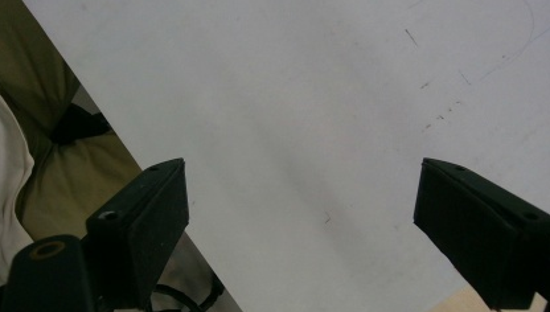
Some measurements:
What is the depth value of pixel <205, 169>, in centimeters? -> 23.2
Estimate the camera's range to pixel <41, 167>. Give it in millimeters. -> 365
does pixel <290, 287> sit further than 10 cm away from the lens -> Yes
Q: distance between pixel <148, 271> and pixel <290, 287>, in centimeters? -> 17.7
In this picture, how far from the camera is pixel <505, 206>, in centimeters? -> 6.6
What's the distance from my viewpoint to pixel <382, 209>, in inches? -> 8.7
